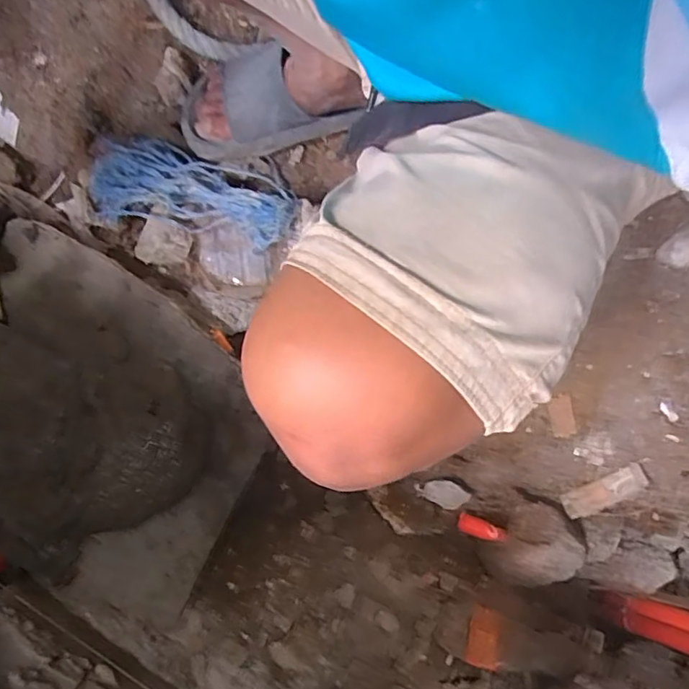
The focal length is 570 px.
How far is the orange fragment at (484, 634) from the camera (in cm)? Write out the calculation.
Edge pixels: (488, 608), (480, 669)
Real span ≈ 7.0 cm
Span in the image = √((488 - 480)² + (669 - 608)²) = 62 px
Distance = focal length × real span / span in the image = 570 × 7.0 / 62 = 64.4 cm
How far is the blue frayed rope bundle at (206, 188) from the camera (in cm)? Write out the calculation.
Edge pixels: (90, 172), (298, 212)
Real span ≈ 25.3 cm
Span in the image = √((298 - 90)² + (212 - 172)²) = 212 px
Distance = focal length × real span / span in the image = 570 × 25.3 / 212 = 68.0 cm
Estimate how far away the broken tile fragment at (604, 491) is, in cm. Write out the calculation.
Edge pixels: (564, 511), (646, 474)
Real span ≈ 10.3 cm
Span in the image = √((646 - 564)² + (511 - 474)²) = 90 px
Distance = focal length × real span / span in the image = 570 × 10.3 / 90 = 65.2 cm
